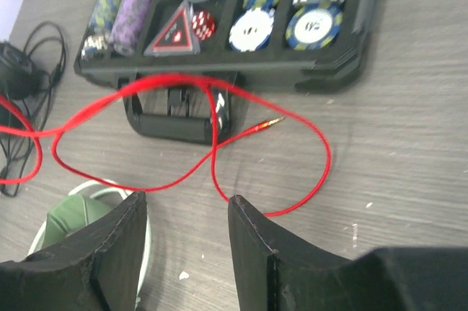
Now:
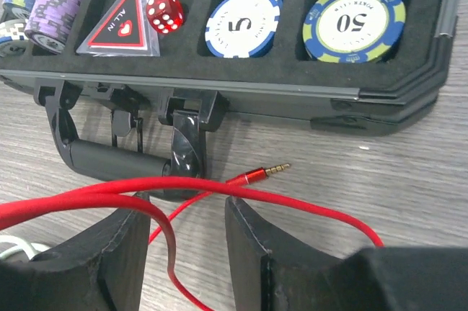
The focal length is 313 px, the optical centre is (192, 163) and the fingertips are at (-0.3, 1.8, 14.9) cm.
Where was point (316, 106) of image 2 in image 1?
[295, 74]
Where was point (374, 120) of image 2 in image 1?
[328, 80]
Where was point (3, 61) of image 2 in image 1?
[88, 64]
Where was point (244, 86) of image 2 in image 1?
[252, 66]
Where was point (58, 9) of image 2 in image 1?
[130, 27]
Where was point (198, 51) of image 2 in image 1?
[225, 48]
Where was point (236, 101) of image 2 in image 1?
[249, 76]
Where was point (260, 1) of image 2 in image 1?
[262, 15]
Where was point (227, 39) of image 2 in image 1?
[242, 40]
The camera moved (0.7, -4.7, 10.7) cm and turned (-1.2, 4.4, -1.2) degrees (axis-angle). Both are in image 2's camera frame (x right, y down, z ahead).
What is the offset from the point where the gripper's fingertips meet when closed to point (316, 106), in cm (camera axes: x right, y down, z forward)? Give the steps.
Match in image 1: (295, 74)
Lens distortion: small
Corrected for the turn = (295, 74) rotated by (1.2, -4.4, 1.2) degrees = (271, 71)
Shift in x = 271 − 316 = -45 px
Pixels from centre = 271 − 192 = 79 px
Depth = (focal length × move right − pixels from centre × move ahead) / shift = (313 × 0.7 − 79 × 10.7) / (-45) = (219.1 − 845.3) / (-45) = -626.2 / (-45) = 13.9 cm
Right of the camera = (x − centre x) × depth / focal length = (316 − 192) × 13.9 / 313 = 5.5 cm
Down from the camera = (y − centre y) × depth / focal length = (106 − 163) × 13.9 / 313 = -2.5 cm
Offset = (right, down, depth) − fingertips = (5.5, -2.5, 13.9) − (-0.3, 1.8, 14.9) = (5.8, -4.3, -1.0) cm
Between the fingers? no
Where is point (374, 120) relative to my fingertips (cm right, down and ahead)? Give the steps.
Match in image 1: (328, 80)
Lens distortion: small
Corrected for the turn = (328, 80) rotated by (1.2, -4.4, 1.2) degrees = (303, 78)
Shift in x = 303 − 374 = -71 px
Pixels from centre = 303 − 192 = 111 px
Depth = (focal length × move right − pixels from centre × move ahead) / shift = (313 × 0.7 − 111 × 10.7) / (-71) = (219.1 − 1187.7) / (-71) = -968.6 / (-71) = 13.6 cm
Right of the camera = (x − centre x) × depth / focal length = (374 − 192) × 13.6 / 313 = 7.9 cm
Down from the camera = (y − centre y) × depth / focal length = (120 − 163) × 13.6 / 313 = -1.9 cm
Offset = (right, down, depth) − fingertips = (7.9, -1.9, 13.6) − (-0.3, 1.8, 14.9) = (8.2, -3.7, -1.3) cm
Between the fingers? no
